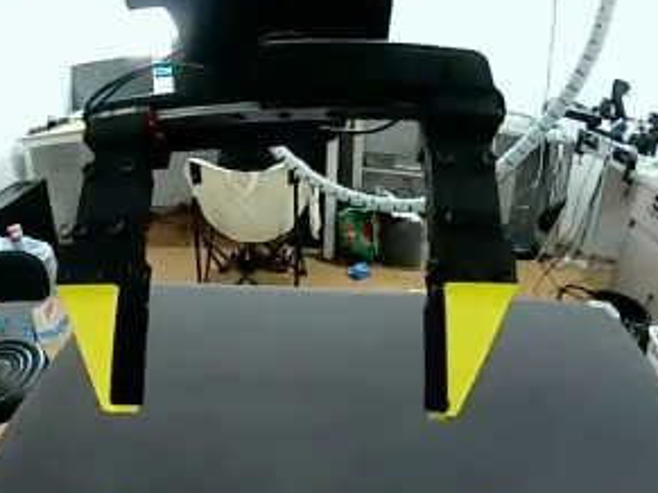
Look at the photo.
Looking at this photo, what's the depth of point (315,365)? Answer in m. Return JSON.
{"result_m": 0.45}
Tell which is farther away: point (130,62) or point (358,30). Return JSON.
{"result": "point (130,62)"}
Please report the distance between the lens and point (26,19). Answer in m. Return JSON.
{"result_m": 2.20}
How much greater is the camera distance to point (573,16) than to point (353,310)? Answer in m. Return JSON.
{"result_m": 1.91}
